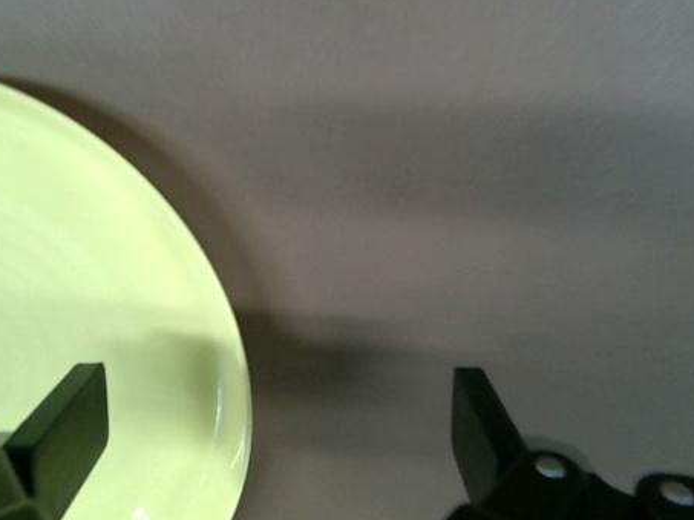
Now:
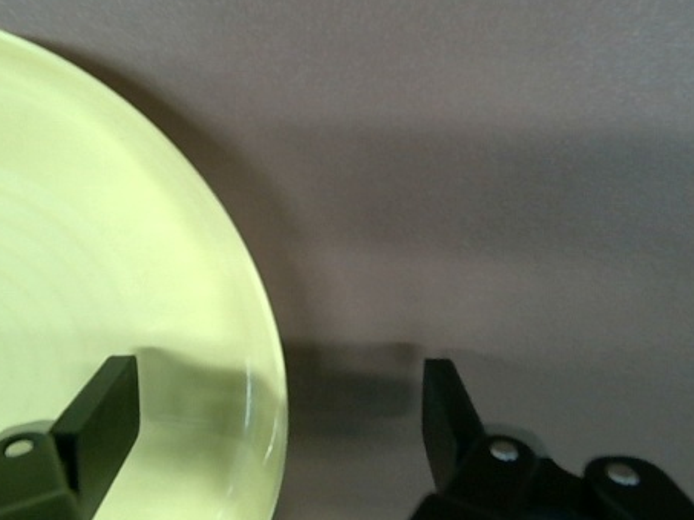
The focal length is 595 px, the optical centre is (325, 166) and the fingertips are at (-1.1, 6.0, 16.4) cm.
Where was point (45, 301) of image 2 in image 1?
[35, 302]
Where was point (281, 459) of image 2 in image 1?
[247, 416]
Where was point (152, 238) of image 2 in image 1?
[125, 245]
